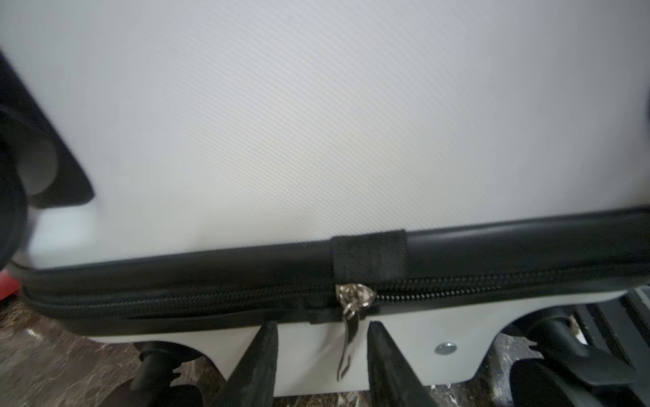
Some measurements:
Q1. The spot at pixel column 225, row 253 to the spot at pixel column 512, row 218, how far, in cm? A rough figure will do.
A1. 10 centimetres.

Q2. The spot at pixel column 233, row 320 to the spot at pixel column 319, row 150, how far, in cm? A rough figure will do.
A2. 8 centimetres.

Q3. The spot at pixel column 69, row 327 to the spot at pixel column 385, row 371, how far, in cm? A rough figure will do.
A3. 13 centimetres.

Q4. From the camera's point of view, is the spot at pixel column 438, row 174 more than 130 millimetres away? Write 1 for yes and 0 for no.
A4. 0

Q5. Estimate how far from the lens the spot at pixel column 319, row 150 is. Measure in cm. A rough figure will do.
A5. 6 centimetres.

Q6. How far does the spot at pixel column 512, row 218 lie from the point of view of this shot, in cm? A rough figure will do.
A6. 7 centimetres.

